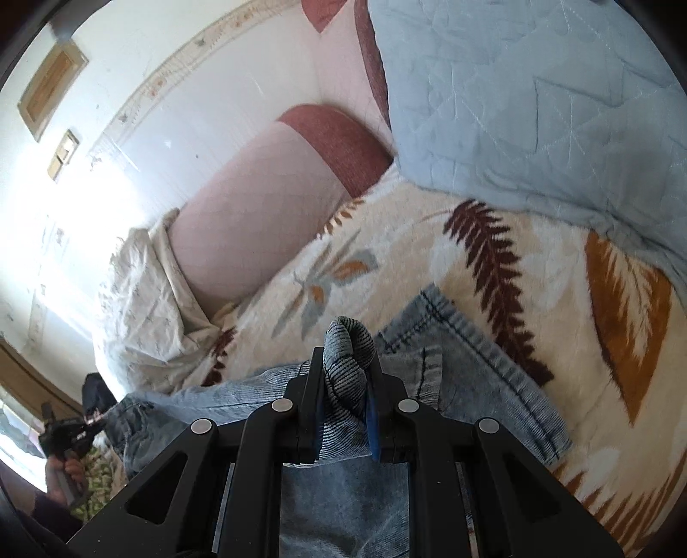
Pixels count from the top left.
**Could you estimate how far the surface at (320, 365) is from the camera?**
Approx. 10.5cm

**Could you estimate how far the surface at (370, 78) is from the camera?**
Approx. 33.7cm

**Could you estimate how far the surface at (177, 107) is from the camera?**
Approx. 46.6cm

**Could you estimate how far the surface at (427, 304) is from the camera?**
Approx. 19.8cm

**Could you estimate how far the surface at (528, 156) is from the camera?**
Approx. 17.2cm

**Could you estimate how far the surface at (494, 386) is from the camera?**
Approx. 13.5cm

